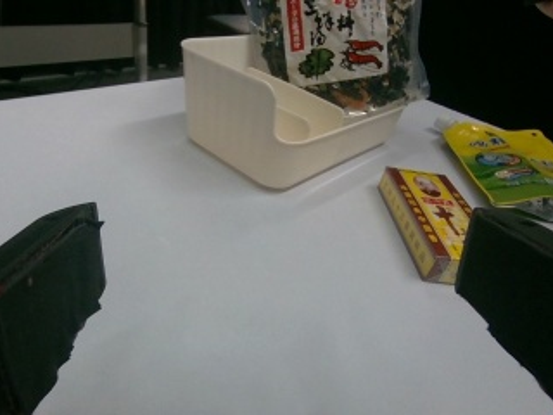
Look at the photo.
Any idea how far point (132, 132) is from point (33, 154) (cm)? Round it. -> 9cm or so.
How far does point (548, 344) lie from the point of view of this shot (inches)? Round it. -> Close to 3in.
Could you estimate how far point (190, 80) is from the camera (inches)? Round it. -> I'd say 13in.
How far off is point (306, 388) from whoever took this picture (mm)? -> Looks like 186mm.
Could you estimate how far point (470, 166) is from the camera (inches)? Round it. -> The depth is 16in.
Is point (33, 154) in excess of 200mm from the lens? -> yes
